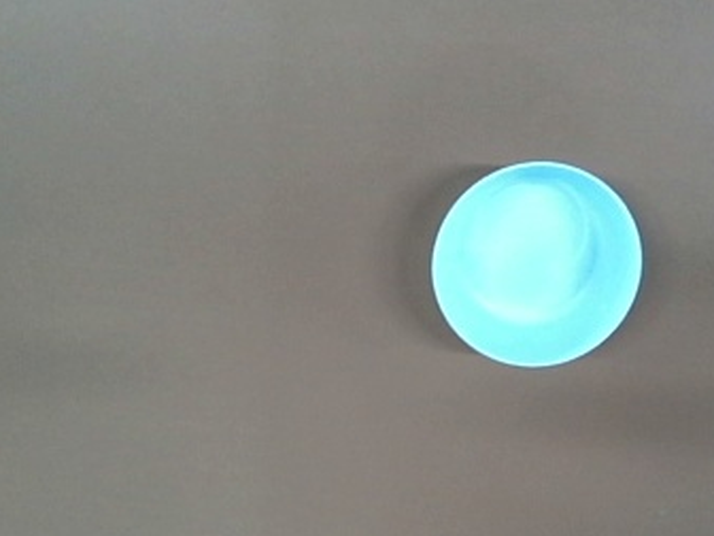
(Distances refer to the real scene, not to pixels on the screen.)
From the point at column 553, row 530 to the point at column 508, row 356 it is 15.4 cm.
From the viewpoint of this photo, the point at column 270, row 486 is 56.0 cm away.
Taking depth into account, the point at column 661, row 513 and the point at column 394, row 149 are 30.8 cm apart.
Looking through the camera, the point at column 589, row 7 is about 46.6 cm away.
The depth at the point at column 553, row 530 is 55.1 cm.
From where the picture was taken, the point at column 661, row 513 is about 54.0 cm away.
